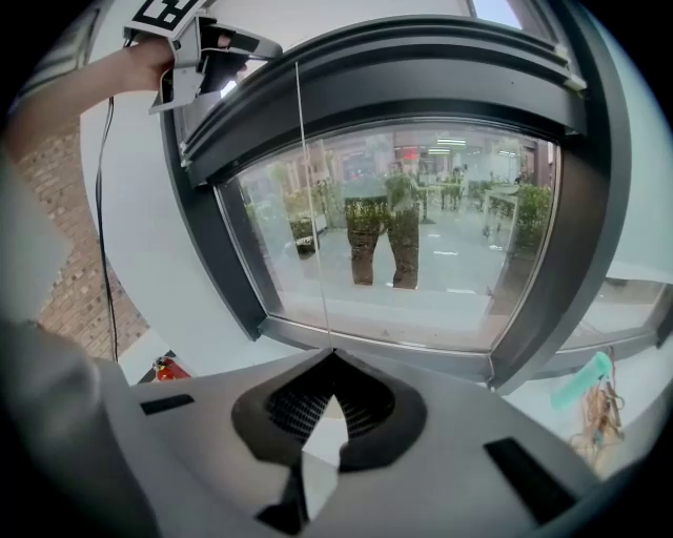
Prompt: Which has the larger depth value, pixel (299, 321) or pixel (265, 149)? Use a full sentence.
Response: Seen from the camera, of pixel (299, 321) and pixel (265, 149) the further one is pixel (299, 321).

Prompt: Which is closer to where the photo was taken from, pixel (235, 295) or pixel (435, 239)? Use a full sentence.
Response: Of pixel (235, 295) and pixel (435, 239), the camera is closer to pixel (435, 239).

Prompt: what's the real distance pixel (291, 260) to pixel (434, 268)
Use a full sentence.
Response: The 3D distance between pixel (291, 260) and pixel (434, 268) comes to 39.5 centimetres.

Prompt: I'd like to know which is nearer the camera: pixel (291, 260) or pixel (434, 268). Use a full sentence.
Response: Out of pixel (291, 260) and pixel (434, 268), closest to the camera is pixel (434, 268).

